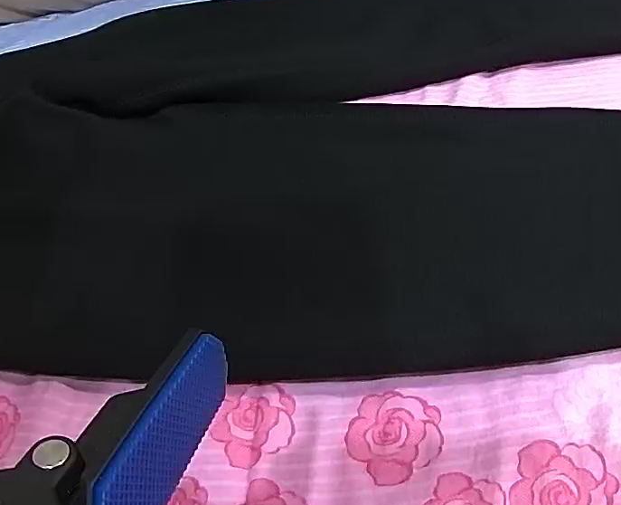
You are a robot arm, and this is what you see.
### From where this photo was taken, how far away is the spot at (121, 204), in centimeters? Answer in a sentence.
Seen from the camera, the spot at (121, 204) lies at a depth of 27.9cm.

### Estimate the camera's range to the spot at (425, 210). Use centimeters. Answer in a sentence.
From where the picture was taken, the spot at (425, 210) is about 25.0cm away.

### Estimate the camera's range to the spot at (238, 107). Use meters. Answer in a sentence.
The spot at (238, 107) sits 0.312m from the camera.

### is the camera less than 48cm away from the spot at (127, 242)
yes

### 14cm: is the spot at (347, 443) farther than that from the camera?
yes

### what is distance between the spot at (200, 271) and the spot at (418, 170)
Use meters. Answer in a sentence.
In the real scene, the spot at (200, 271) and the spot at (418, 170) are separated by 0.115m, point to point.

